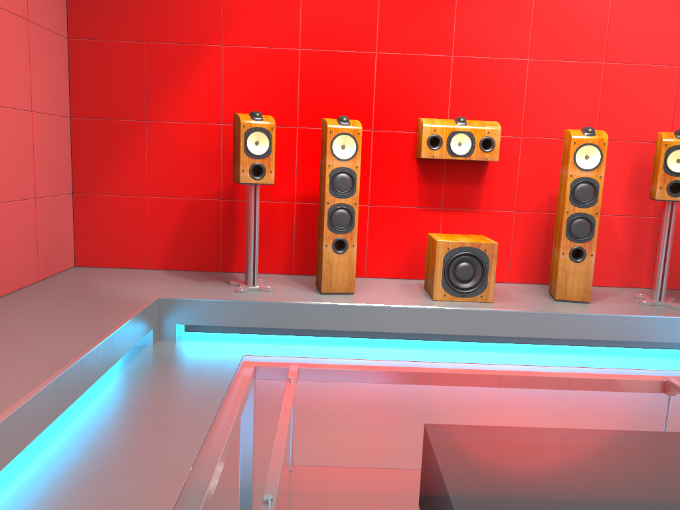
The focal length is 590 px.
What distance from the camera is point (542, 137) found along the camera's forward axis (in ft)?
12.9

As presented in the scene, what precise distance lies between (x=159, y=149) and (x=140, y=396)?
193 cm

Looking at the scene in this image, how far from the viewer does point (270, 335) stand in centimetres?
352

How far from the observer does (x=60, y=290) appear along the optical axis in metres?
3.35

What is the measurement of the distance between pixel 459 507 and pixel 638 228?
3.95 metres

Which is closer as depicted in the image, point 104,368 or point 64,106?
point 104,368

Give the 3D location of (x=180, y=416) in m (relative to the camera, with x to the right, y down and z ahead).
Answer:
(-0.64, 0.65, 2.38)

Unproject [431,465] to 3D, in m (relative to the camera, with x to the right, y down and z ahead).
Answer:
(0.11, 0.25, 0.71)

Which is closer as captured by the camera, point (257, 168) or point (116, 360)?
point (116, 360)

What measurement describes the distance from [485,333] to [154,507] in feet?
6.94

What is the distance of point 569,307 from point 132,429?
8.16 feet

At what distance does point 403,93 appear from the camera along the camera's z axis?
12.7 feet

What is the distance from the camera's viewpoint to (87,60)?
12.6 ft

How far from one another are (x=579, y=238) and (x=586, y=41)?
134cm

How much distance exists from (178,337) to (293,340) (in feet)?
2.16

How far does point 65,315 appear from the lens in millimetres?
2861

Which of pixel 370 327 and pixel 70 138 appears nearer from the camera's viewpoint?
pixel 370 327

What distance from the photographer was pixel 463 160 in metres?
3.96

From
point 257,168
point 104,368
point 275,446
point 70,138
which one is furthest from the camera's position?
point 70,138

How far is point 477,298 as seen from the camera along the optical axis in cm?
348

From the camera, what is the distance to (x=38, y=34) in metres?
3.44

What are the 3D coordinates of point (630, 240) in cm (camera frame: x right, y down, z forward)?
(200, -10, 406)

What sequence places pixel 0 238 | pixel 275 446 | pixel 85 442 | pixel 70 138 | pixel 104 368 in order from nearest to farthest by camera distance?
pixel 275 446 → pixel 85 442 → pixel 104 368 → pixel 0 238 → pixel 70 138
